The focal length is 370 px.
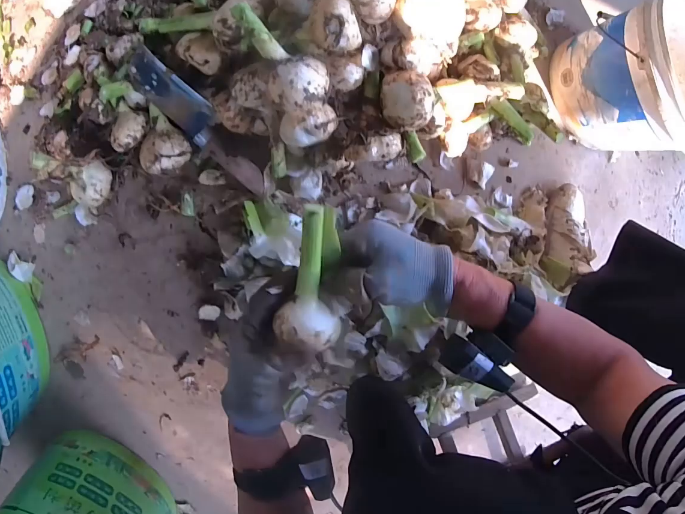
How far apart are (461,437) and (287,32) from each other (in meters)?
0.664

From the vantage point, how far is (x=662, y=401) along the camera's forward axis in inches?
6.83

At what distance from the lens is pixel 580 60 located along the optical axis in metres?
0.430

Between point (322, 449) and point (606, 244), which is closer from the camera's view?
point (322, 449)

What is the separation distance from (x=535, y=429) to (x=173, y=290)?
731 millimetres

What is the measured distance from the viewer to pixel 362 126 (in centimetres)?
33.5

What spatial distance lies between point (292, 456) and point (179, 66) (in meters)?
0.439

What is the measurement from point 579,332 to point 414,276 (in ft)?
0.503

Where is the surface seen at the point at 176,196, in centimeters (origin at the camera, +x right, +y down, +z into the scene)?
(-21.6, -7.4, 43.7)

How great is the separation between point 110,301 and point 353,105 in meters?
0.415

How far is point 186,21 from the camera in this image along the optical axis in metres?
0.318

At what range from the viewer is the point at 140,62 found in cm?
32.2

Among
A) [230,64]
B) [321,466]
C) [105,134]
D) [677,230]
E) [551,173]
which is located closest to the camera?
[321,466]

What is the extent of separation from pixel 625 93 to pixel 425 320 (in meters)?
0.428

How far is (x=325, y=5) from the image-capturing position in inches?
10.18

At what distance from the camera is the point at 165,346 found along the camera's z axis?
1.540 ft

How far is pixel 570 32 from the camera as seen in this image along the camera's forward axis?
0.512m

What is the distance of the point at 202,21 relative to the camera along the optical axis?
31.7 cm

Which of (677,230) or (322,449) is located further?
(677,230)

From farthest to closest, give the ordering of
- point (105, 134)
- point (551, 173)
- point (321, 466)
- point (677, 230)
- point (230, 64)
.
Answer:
point (677, 230), point (551, 173), point (105, 134), point (230, 64), point (321, 466)

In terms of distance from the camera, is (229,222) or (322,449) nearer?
(322,449)

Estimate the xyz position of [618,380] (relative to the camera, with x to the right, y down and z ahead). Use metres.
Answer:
(0.229, 0.111, 0.234)

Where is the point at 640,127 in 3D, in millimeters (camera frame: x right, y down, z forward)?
(430, -188, 382)
